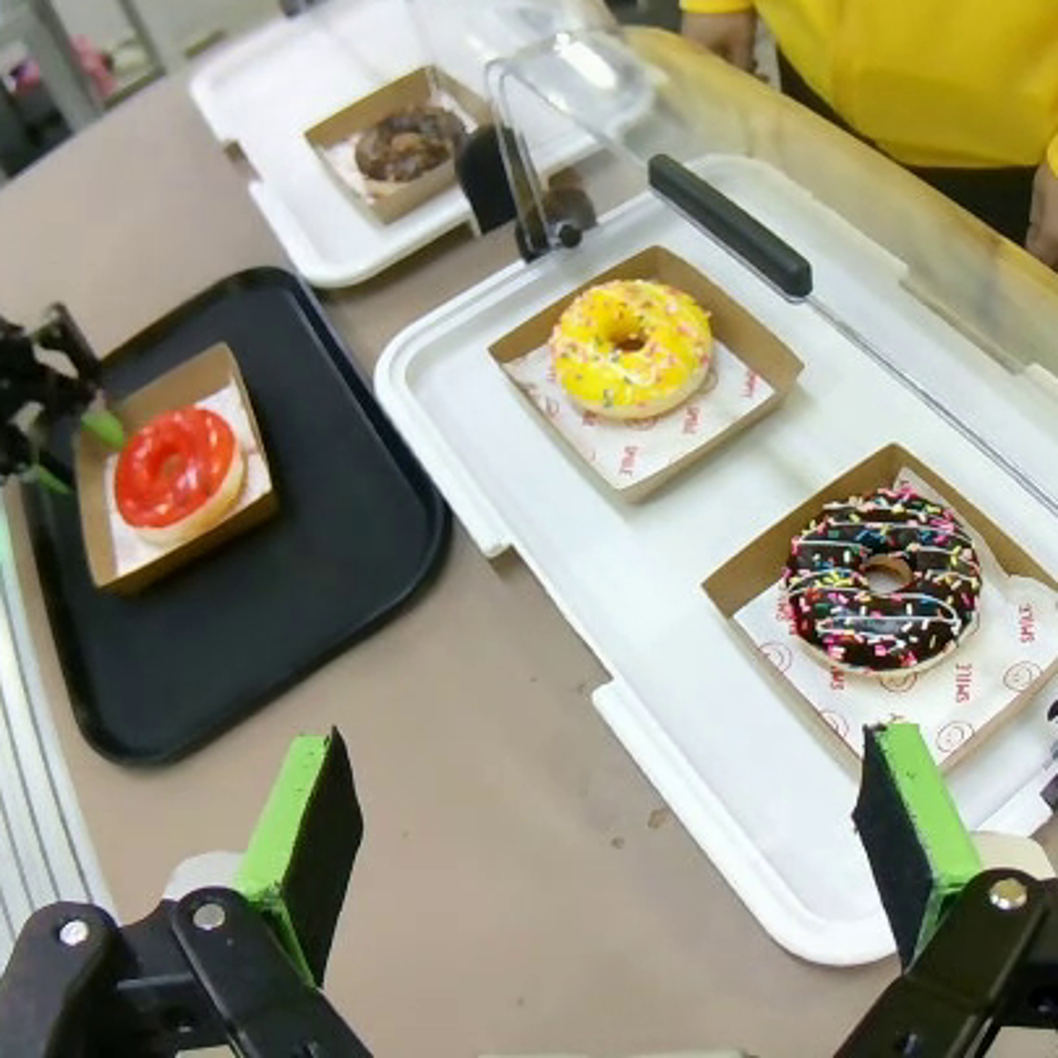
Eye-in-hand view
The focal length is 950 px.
How wide is the donut seen at (x=902, y=534) where the fingers would close on it?
[A] 14.0 cm [B] 9.0 cm
Answer: B
Range to the donut seen at (x=902, y=534)?
[A] 27.6 cm [B] 43.4 cm
Answer: B
What's the camera's distance to the black tray seen at (x=171, y=664)?
[A] 29.7 cm [B] 49.4 cm
Answer: B
